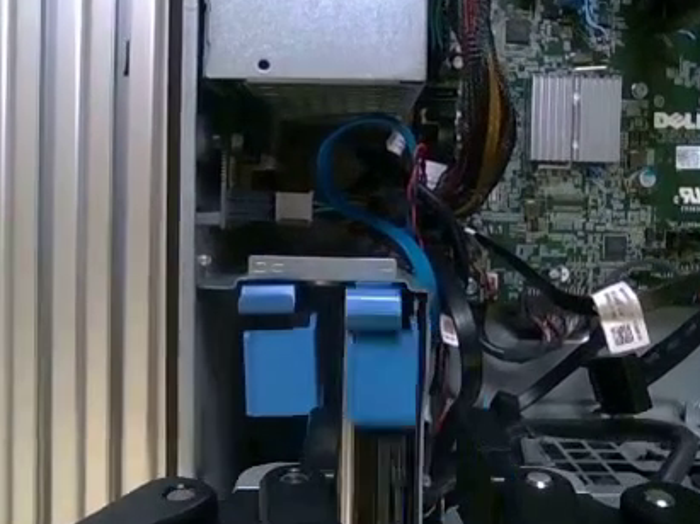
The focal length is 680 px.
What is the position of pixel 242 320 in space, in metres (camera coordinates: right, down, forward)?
(-0.032, 0.017, 0.200)

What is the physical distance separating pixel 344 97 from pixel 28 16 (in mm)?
230

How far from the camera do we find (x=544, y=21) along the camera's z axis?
32.1cm

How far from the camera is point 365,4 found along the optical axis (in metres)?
0.183

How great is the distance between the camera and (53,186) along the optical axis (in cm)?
35.2

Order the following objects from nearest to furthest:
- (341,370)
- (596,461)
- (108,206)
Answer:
(341,370), (596,461), (108,206)

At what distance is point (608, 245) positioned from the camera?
33.2cm

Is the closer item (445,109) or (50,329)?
(445,109)

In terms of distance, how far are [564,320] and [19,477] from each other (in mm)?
297

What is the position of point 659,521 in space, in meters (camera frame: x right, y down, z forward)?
(0.047, 0.039, 0.103)

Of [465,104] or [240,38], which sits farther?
[465,104]

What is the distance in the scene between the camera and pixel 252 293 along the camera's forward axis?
0.196 m

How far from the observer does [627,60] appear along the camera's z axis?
32.3 centimetres

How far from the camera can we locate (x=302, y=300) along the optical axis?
0.666 ft

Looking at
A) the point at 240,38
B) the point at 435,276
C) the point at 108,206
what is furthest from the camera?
the point at 108,206

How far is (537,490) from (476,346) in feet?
0.412

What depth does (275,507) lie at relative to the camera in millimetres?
104

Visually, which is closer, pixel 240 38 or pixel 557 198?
pixel 240 38

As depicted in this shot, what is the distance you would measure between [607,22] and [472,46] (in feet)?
0.363

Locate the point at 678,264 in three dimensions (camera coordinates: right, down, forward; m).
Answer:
(0.163, 0.001, 0.333)

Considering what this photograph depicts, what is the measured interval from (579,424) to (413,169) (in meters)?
0.174

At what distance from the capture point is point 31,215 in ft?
1.159

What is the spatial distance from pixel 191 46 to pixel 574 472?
22.4 cm
